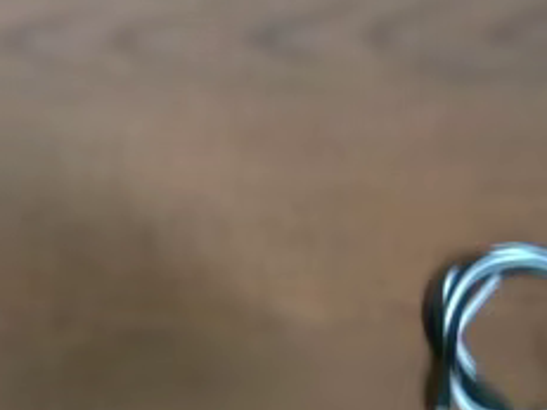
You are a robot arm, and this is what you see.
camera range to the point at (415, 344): 48.8 centimetres
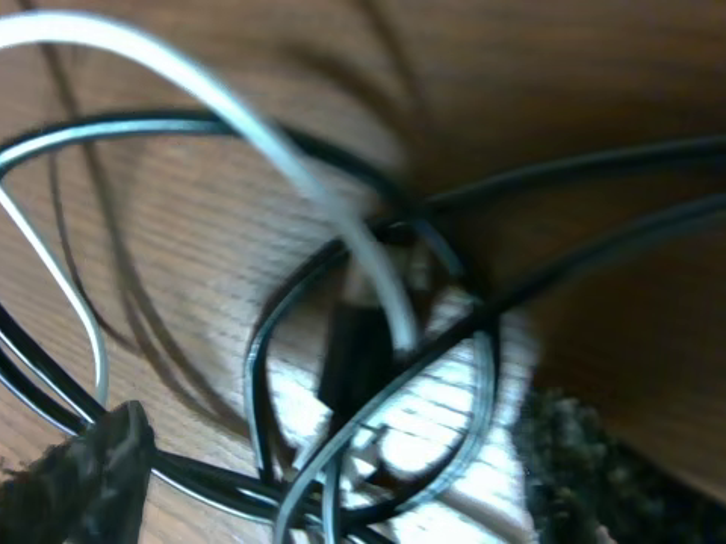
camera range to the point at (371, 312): 9.8 centimetres
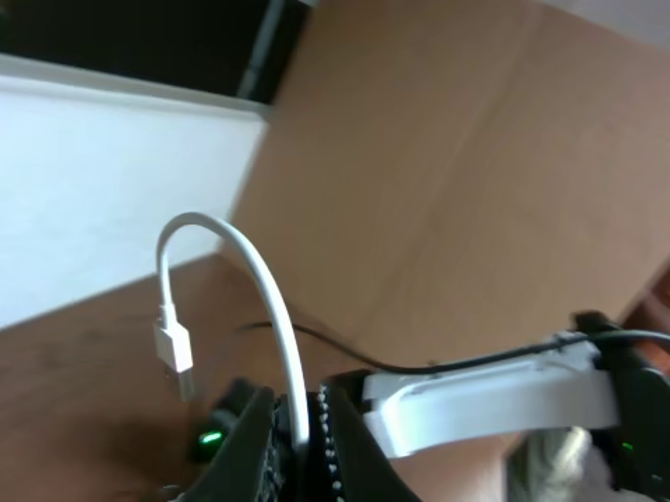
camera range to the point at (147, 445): 58.2 centimetres
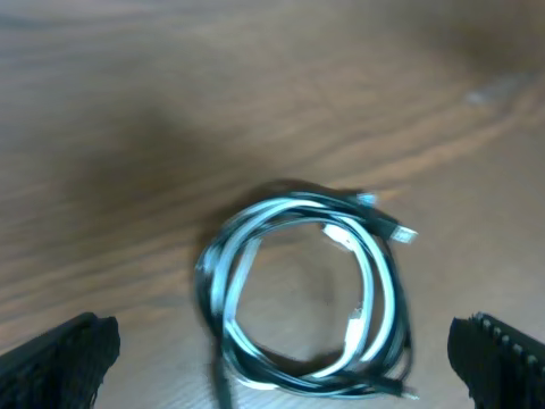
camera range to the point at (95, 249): 23.2 centimetres
